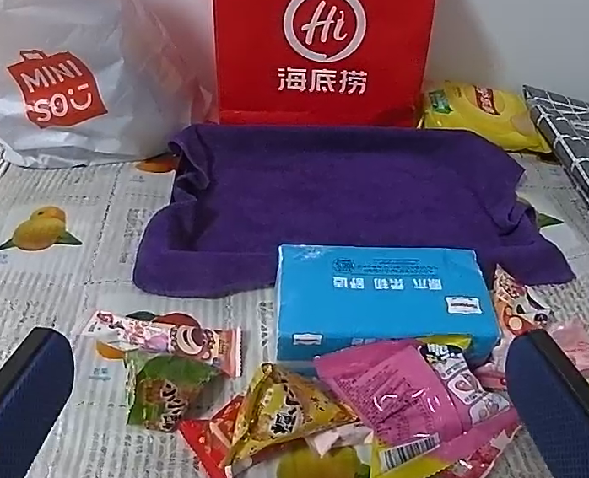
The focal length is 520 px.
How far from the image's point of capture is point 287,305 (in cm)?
34.6

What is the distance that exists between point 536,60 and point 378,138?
0.311 m

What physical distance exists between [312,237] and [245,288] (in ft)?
0.294

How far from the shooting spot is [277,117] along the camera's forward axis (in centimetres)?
56.5

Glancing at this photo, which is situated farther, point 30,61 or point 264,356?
point 30,61

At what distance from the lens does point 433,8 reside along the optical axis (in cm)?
47.8

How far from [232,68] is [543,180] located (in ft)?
1.257

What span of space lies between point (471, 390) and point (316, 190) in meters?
0.291

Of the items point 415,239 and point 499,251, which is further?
point 415,239

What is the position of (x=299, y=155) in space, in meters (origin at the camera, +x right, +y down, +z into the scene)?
(0.005, -0.092, 0.570)

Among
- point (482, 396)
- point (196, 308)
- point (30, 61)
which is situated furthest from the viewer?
point (30, 61)

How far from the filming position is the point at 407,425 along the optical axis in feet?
0.954

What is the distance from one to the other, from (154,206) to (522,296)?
35.0 centimetres

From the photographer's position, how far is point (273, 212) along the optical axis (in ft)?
1.658

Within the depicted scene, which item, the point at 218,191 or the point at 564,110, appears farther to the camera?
the point at 564,110

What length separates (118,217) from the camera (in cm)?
48.7

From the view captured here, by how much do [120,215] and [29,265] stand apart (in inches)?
4.13

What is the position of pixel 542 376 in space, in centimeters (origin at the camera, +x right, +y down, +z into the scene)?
(5.0, 2.9, 9.5)

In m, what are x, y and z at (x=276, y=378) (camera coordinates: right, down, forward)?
(-0.010, 0.079, 0.284)

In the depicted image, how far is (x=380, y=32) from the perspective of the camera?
498 mm

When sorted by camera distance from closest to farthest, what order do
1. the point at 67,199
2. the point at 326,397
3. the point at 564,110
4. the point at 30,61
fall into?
the point at 326,397 → the point at 30,61 → the point at 67,199 → the point at 564,110

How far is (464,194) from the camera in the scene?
0.528m

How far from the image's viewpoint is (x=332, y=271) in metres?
0.366
